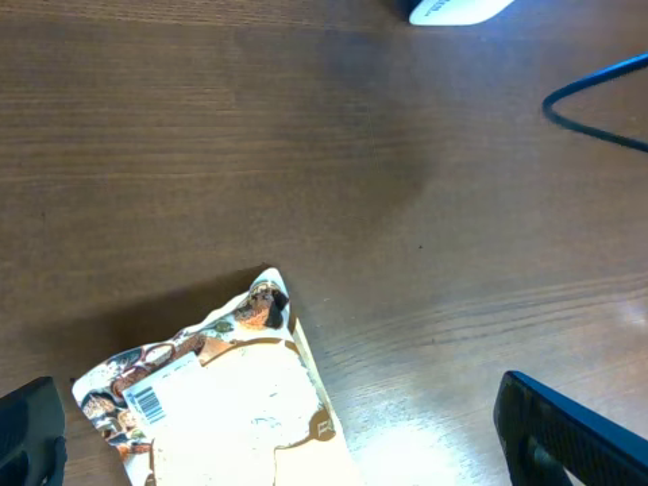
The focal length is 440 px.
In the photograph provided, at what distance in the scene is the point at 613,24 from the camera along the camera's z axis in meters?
0.482

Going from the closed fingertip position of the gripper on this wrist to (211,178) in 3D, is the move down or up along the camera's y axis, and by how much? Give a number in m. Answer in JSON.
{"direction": "up", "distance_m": 0.079}

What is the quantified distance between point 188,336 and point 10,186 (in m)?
0.145

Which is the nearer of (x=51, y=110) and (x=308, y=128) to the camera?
(x=51, y=110)

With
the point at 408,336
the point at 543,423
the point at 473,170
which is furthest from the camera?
the point at 473,170

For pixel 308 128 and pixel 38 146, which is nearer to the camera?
pixel 38 146

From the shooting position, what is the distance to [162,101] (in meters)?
0.289

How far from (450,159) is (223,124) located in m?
0.202

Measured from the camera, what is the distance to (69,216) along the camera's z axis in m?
0.265

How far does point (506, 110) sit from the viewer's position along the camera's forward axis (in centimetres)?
42.2

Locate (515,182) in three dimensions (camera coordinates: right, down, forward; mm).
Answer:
(178, -57, 429)

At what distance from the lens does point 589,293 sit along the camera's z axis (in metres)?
0.478

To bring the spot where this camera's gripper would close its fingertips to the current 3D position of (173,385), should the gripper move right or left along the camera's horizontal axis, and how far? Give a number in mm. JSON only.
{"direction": "left", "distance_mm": 86}

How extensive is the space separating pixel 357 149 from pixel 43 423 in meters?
0.305

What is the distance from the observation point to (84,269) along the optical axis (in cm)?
27.0

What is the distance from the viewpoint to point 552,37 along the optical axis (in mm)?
446

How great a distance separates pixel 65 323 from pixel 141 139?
0.130 meters

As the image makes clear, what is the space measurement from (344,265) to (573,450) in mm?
279

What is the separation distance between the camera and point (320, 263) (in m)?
0.343

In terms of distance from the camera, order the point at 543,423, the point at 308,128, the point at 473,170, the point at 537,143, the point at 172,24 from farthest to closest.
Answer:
1. the point at 537,143
2. the point at 473,170
3. the point at 308,128
4. the point at 172,24
5. the point at 543,423

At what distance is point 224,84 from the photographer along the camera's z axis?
307 millimetres

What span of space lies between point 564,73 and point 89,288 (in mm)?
473

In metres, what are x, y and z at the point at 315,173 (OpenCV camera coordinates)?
(-0.008, -0.054, 0.340)

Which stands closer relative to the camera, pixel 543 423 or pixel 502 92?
pixel 543 423

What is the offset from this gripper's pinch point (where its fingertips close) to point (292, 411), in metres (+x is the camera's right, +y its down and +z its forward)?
(-0.013, 0.086, 0.216)

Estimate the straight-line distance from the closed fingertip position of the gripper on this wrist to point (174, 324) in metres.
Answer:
0.223

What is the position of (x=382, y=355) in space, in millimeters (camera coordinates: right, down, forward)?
(48, 94, 371)
